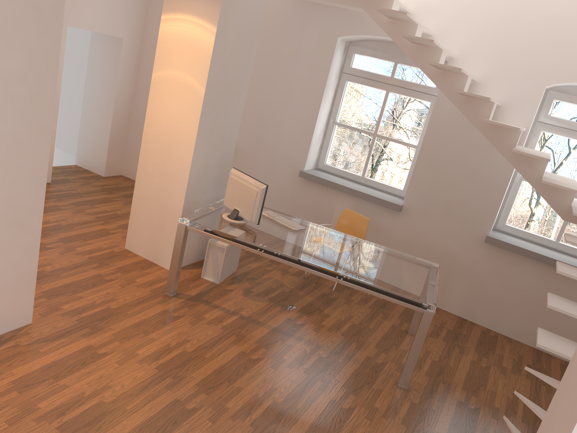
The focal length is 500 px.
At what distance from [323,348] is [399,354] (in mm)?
745

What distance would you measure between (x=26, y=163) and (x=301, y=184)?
3.65 metres

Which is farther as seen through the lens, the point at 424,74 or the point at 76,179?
the point at 424,74

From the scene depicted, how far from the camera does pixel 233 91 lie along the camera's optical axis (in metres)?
4.87

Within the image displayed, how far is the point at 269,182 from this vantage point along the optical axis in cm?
652

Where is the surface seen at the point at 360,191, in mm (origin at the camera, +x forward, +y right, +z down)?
(5881, 852, -288)

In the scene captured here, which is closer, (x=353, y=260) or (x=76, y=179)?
(x=353, y=260)

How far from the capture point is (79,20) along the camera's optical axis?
242 inches

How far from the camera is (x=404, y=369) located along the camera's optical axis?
3.97 m

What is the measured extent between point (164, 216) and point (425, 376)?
2.82 meters

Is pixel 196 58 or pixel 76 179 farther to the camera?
pixel 76 179

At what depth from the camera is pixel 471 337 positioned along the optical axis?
5199 mm

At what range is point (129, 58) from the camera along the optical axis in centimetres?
704

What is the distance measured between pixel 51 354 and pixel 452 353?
347 cm

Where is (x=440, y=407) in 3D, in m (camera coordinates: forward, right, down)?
(3.87, 1.18, 1.48)

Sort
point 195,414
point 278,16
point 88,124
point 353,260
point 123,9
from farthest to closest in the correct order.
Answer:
1. point 88,124
2. point 123,9
3. point 278,16
4. point 353,260
5. point 195,414

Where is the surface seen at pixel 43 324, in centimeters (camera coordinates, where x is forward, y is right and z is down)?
(366, -179, 79)

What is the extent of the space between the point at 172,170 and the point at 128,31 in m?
3.15

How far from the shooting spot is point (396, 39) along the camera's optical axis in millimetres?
4861

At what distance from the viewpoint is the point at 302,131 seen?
619 centimetres

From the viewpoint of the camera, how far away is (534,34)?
4904 mm

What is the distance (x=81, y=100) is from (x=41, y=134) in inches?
202

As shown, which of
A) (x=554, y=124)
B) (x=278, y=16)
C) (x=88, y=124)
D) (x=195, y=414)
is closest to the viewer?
(x=195, y=414)
